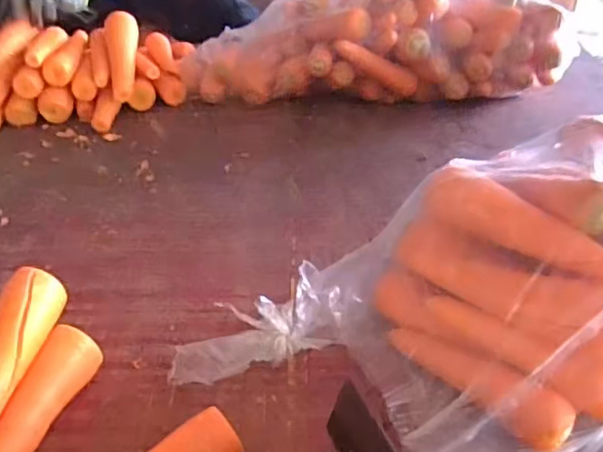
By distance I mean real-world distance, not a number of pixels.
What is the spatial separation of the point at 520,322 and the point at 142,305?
1.361ft

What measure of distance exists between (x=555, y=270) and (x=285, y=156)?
0.501 m

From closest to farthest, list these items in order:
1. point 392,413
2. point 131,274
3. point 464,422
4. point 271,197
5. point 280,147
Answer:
point 464,422 → point 392,413 → point 131,274 → point 271,197 → point 280,147

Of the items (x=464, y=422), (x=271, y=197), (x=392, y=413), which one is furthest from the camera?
(x=271, y=197)

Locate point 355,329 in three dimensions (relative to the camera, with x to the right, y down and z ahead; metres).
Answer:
(0.059, 0.113, 0.600)

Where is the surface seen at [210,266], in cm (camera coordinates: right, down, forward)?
(-11.5, 5.2, 70.7)

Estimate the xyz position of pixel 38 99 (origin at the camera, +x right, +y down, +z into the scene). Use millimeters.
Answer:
(-457, -219, 993)

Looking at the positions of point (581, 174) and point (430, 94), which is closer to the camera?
point (581, 174)

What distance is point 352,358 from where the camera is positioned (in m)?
0.585

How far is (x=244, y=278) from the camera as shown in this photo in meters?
0.691

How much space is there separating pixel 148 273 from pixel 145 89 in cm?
45.7

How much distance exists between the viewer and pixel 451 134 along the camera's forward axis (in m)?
0.937

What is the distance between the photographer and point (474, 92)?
38.66 inches

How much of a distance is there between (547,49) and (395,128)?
28.2 cm

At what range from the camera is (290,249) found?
725 mm

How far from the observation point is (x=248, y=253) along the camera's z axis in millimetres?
723

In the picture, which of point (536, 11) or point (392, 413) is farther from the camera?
point (536, 11)

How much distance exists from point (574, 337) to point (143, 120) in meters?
0.806

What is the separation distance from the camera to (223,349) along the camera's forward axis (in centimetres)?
57.1

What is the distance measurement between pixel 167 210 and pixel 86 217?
0.110 m

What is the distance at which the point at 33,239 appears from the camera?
0.748 m

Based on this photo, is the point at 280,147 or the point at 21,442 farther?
the point at 280,147

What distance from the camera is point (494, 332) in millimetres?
507
